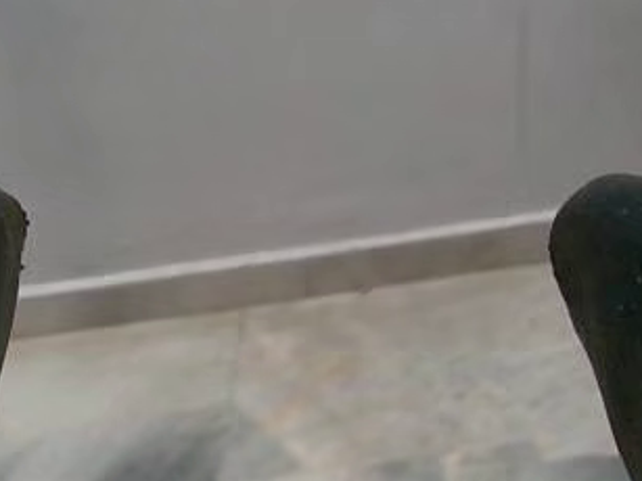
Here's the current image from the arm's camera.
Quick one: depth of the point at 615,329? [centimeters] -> Depth: 9.2 cm.
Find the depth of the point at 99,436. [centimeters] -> It's about 108.6 cm away.
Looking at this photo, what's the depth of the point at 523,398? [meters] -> It's 1.089 m away.
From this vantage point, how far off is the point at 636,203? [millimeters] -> Maybe 93 mm.
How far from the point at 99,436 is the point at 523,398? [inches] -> 20.9 in
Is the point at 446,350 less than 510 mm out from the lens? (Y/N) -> N
